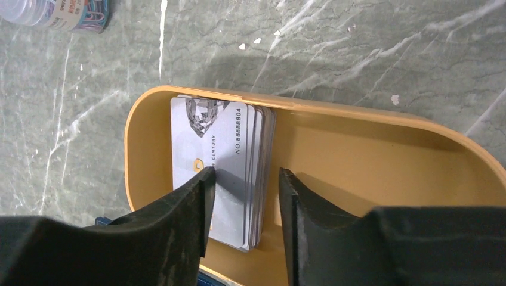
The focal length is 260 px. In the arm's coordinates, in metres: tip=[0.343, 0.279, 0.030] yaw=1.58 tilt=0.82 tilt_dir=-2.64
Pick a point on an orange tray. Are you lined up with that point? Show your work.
Orange tray: at (373, 157)
Where the gripper would land if lowered vertically: (247, 174)
Gap right in the picture ≈ 0.065 m
Gap up in the picture ≈ 0.012 m
Picture right, in the arm's axes = (cos(yaw), sin(yaw)) = (cos(1.58), sin(1.58)) = (-0.009, 1.000)
Picture up, in the arm's axes = (-sin(yaw), cos(yaw)) = (-1.000, -0.009)
Move = gap right × picture right + gap up × picture up = 0.065 × (-0.009, 1.000) + 0.012 × (-1.000, -0.009) = (-0.013, 0.065) m
Goal = tip + move = (0.343, 0.279) + (-0.013, 0.065) = (0.330, 0.344) m
Length of the move = √((-0.013)² + 0.065²) = 0.066 m
Lined up (within 0.02 m)? 0.066 ≥ 0.02, so no
